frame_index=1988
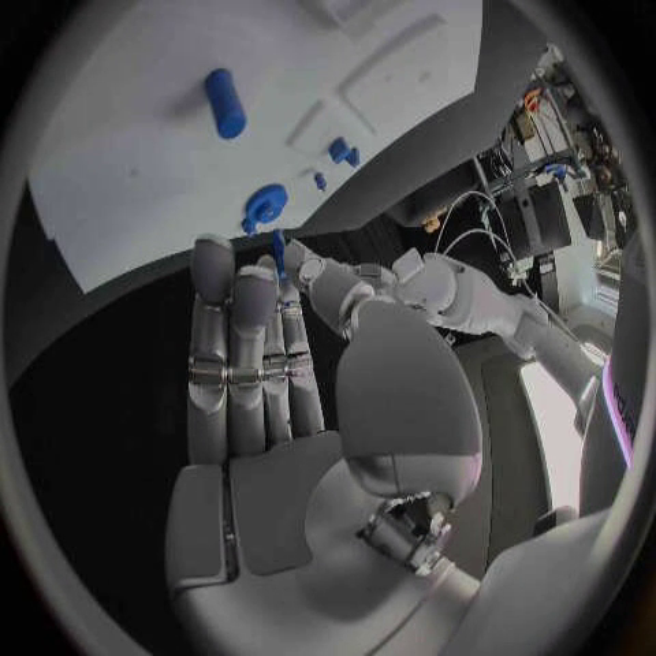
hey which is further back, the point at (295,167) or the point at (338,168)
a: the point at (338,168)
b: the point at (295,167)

a: the point at (338,168)

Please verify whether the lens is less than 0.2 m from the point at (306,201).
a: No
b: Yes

a: No

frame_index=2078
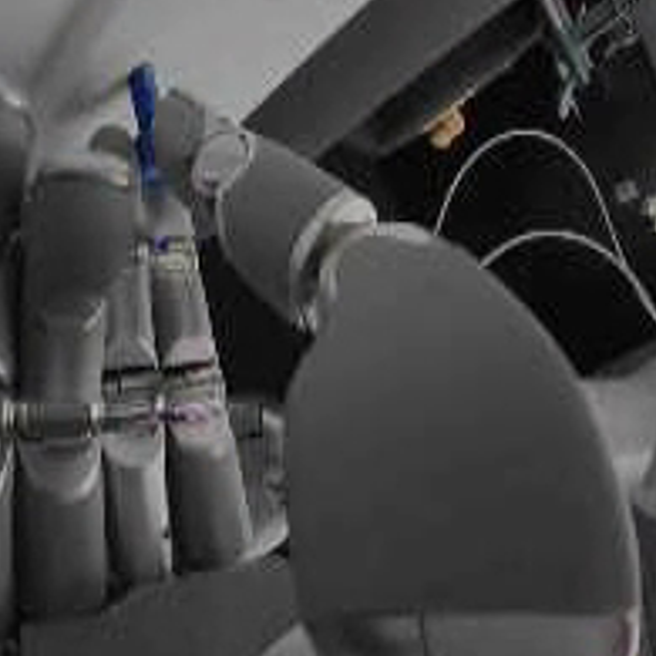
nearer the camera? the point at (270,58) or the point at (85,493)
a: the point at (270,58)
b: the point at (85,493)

b: the point at (85,493)

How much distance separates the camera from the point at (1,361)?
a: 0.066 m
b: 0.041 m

a: 0.066 m

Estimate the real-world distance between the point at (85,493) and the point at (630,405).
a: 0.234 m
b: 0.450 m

b: 0.450 m

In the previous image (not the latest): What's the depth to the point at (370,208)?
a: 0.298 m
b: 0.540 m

b: 0.540 m

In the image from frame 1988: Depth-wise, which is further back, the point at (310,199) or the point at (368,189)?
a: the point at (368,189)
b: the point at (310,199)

a: the point at (368,189)

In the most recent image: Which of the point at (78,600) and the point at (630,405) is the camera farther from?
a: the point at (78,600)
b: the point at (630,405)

b: the point at (630,405)

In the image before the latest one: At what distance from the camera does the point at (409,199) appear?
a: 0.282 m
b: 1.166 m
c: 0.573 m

b: 1.166 m

